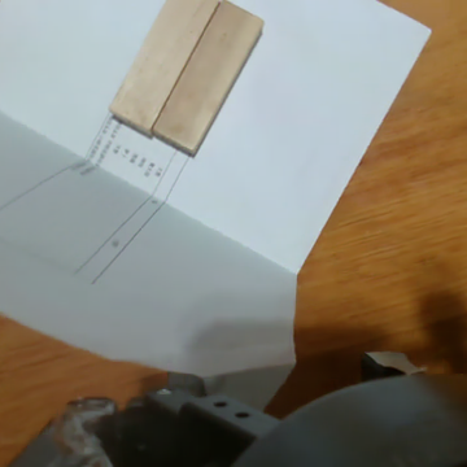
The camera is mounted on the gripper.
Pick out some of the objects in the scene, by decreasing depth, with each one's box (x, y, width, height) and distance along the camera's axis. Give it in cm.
1. wooden block: [110, 0, 109, 135]; 30.2 cm
2. wooden block: [153, 1, 110, 153]; 30.0 cm

